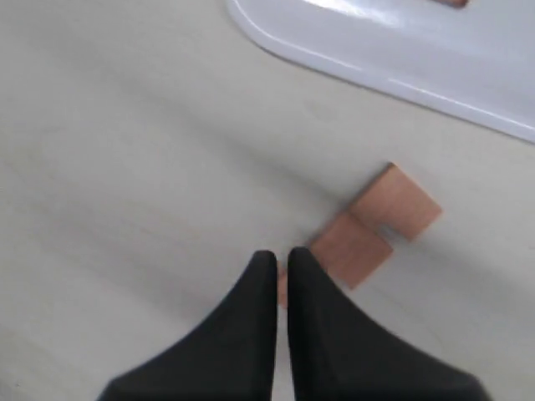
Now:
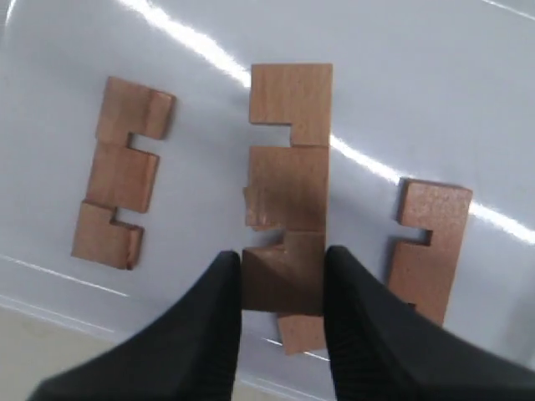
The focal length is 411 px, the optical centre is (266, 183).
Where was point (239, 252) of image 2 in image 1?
on the gripper
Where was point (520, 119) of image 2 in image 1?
out of view
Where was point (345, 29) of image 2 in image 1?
out of view
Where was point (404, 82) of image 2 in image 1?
out of view
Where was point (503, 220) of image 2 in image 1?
out of view
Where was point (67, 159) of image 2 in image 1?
out of view
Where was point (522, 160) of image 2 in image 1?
out of view
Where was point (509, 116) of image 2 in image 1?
out of view
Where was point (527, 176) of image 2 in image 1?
out of view
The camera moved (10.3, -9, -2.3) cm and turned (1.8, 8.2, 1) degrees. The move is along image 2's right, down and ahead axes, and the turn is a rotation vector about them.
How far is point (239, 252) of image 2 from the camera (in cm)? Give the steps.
In image 1: it moves with the camera, so can't triangulate
Depth by eye: about 17.5 cm
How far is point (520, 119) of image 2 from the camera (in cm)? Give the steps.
In image 1: out of view, so can't triangulate
Depth by eye: about 16.4 cm
